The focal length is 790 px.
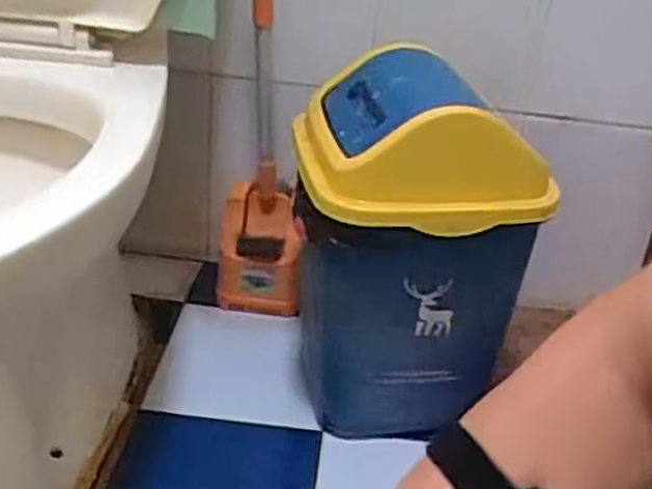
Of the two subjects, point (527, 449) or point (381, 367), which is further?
point (381, 367)

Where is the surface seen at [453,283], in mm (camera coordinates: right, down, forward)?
(120, 37, 738)

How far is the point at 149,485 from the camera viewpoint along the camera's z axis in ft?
2.635

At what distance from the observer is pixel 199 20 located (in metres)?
0.704

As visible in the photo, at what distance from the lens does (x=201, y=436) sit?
84.3cm

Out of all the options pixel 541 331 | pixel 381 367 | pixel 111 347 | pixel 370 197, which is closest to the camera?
pixel 370 197

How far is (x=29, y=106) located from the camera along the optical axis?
0.712 m

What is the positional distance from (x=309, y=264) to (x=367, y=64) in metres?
0.210

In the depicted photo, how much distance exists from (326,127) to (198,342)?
0.353m

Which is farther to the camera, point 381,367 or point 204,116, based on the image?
point 204,116

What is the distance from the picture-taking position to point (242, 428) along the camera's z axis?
854 millimetres

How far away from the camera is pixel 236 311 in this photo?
1.048 m

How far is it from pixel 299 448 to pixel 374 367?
11.8 cm

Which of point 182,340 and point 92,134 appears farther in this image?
point 182,340

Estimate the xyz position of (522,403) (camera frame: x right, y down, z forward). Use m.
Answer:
(0.084, 0.068, 0.332)

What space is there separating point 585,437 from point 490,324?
46.5 cm

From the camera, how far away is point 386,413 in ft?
2.769

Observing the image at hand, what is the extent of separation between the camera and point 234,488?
31.18 inches

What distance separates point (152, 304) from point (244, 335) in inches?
5.15

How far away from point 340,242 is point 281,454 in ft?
0.844

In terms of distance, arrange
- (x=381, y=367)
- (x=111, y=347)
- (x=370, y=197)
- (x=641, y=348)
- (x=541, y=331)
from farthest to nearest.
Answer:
(x=541, y=331), (x=111, y=347), (x=381, y=367), (x=370, y=197), (x=641, y=348)

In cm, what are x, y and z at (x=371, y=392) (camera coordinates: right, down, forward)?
(4.8, 15.6, 82.7)

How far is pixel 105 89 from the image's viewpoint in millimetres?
711
